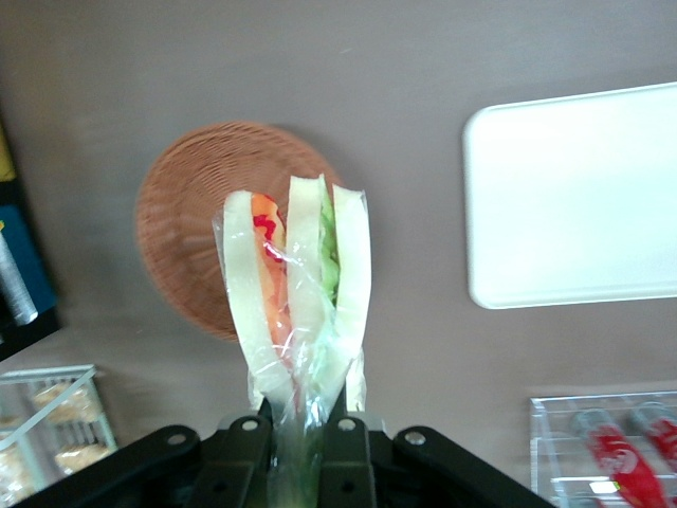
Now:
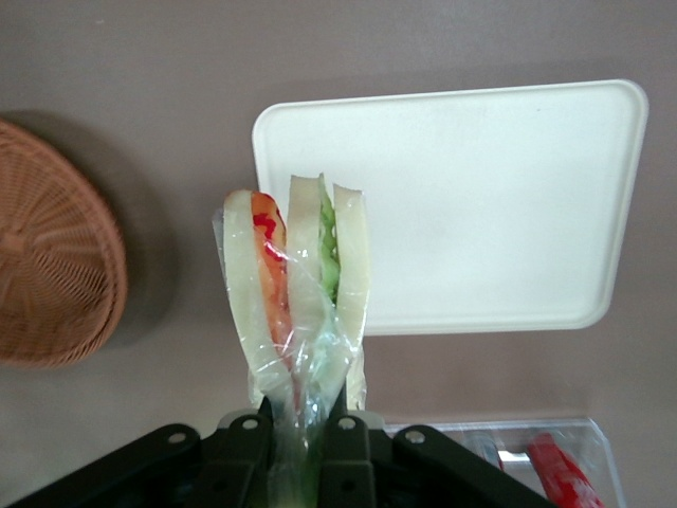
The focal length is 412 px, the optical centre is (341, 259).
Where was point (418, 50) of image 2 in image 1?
[614, 55]
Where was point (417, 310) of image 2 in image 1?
[596, 282]
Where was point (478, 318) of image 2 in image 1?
[654, 288]
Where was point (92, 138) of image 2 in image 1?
[326, 142]
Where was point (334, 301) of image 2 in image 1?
moved
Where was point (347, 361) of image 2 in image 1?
moved
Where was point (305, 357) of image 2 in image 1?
moved
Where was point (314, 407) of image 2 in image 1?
moved
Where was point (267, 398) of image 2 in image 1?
on the gripper
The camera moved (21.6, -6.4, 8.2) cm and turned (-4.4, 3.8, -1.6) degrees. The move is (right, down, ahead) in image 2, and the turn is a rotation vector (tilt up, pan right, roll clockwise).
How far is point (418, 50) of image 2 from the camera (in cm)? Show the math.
Same point in image 1: (614, 55)
Lens distortion: small
With the camera's turn undone = (614, 55) rotated by (4.4, -3.8, 1.6) degrees = (592, 31)
Disparity in x = 592 - 418 = 174 px
Pixels from centre = 592 - 341 = 251 px
Depth = (focal length * move right - pixels from centre * move ahead) / disparity = (412 * 21.6 - 251 * 8.2) / 174 = (8899.2 - 2058.2) / 174 = 6841 / 174 = 39.3 cm
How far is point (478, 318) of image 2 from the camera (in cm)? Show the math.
Same point in image 1: (654, 288)
Lens distortion: small
With the camera's turn undone = (654, 288) rotated by (4.4, -3.8, 1.6) degrees = (612, 264)
Disparity in x = 612 - 478 = 134 px
Pixels from centre = 612 - 341 = 271 px
Depth = (focal length * move right - pixels from centre * move ahead) / disparity = (412 * 21.6 - 271 * 8.2) / 134 = (8899.2 - 2222.2) / 134 = 6677 / 134 = 49.8 cm
